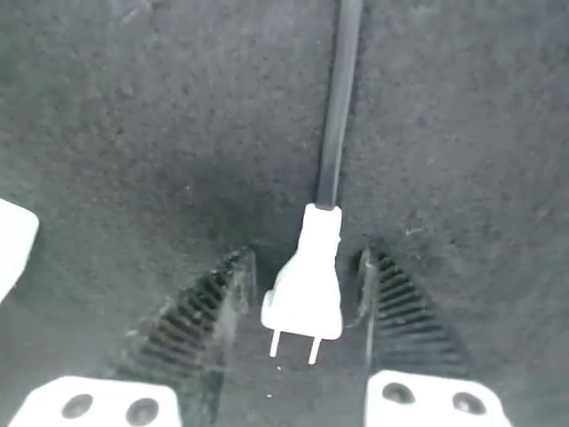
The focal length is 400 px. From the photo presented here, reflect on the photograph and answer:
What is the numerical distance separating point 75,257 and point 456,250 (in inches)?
4.29

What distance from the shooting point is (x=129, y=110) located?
0.310ft

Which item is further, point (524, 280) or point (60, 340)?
point (60, 340)

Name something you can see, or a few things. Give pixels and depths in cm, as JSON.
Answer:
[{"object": "plug", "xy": [306, 293], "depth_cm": 11.0}, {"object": "black tabletop", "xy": [133, 108], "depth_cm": 9.4}]

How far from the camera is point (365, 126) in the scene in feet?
0.305

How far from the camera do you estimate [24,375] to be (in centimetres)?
15.1

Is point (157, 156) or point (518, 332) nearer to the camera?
point (157, 156)

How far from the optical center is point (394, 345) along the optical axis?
0.087 metres

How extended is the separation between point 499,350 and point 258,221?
0.287 ft

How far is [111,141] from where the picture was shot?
99 millimetres

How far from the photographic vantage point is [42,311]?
132 mm

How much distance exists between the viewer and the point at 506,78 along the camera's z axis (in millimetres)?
85

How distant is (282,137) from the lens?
0.096 metres

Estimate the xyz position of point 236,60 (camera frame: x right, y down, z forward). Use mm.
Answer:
(-12, -33, 87)

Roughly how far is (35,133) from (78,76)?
2.1 cm

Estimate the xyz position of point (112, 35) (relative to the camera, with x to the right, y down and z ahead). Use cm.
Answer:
(-3.8, -3.8, 8.5)

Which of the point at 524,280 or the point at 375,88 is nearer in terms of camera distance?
the point at 375,88

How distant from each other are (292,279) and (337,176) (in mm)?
32
